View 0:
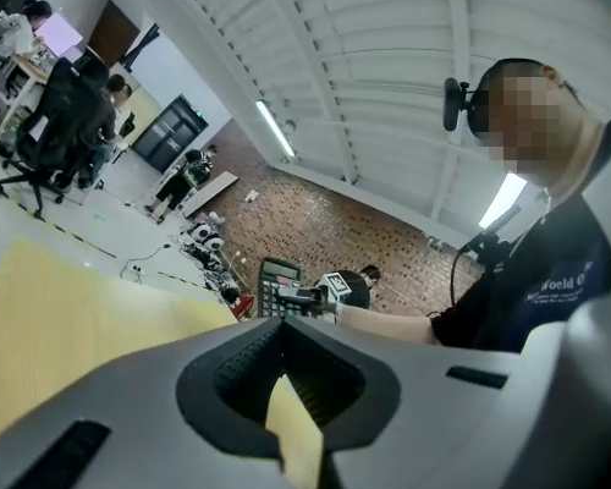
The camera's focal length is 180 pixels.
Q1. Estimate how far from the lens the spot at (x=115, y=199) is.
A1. 1.65 meters

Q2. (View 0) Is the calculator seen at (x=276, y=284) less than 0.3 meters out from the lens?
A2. no

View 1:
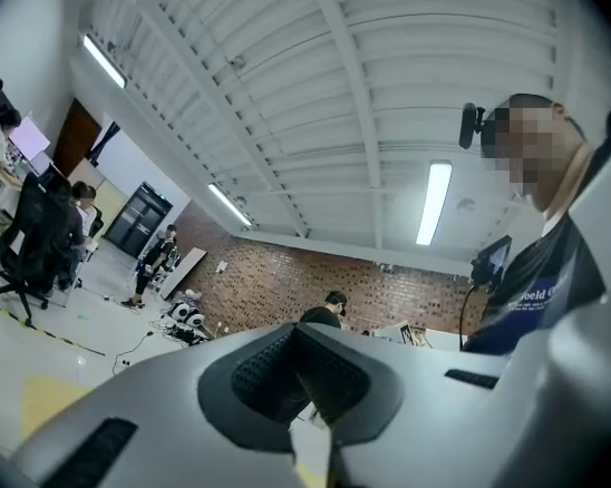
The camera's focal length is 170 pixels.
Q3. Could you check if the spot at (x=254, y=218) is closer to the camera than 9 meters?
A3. yes

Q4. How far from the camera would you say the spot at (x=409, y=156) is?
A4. 1.49 meters

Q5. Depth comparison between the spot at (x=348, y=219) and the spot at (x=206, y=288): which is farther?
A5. the spot at (x=206, y=288)

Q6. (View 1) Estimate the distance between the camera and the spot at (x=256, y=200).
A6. 3.26 meters

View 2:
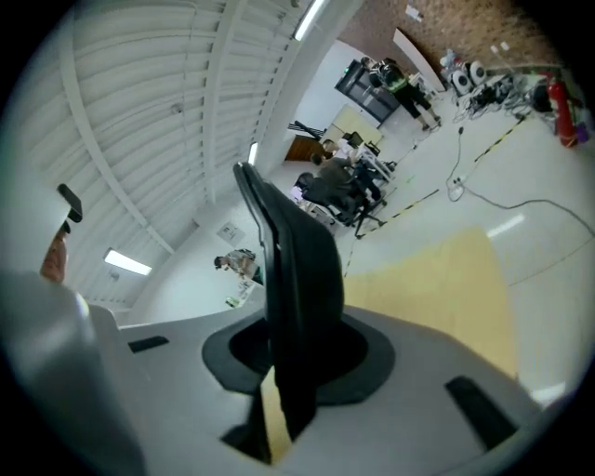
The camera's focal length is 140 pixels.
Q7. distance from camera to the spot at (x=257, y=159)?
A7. 4.03 meters

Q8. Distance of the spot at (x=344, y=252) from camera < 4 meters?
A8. yes

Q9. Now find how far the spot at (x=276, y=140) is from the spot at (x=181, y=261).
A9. 4.03 meters

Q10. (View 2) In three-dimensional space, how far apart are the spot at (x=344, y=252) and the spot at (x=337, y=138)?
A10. 4.70 meters

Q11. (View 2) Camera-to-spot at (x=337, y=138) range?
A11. 4.57 meters

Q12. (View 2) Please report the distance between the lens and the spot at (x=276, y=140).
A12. 3.58 meters

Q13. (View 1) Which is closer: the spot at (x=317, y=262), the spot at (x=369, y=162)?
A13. the spot at (x=369, y=162)

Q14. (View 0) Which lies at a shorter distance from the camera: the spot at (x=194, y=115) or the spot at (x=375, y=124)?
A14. the spot at (x=375, y=124)

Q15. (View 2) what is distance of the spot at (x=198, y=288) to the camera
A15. 2.65 meters

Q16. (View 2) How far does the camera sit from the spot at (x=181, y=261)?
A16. 2.70 meters

